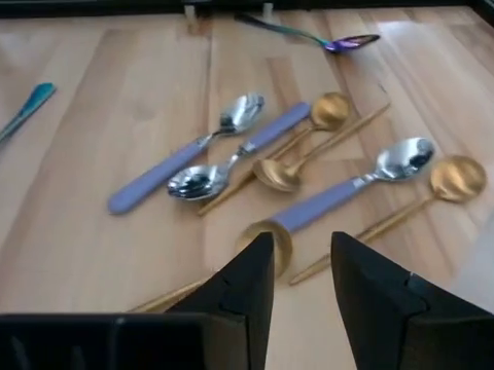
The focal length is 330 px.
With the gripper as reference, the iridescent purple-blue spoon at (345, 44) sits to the right.
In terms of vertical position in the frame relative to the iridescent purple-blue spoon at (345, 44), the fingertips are further down.
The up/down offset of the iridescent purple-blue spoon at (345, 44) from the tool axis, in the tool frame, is 7.5 centimeters up.
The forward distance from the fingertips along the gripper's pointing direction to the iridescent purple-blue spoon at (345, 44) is 32.8 centimeters.
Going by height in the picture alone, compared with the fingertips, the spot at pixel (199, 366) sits lower.
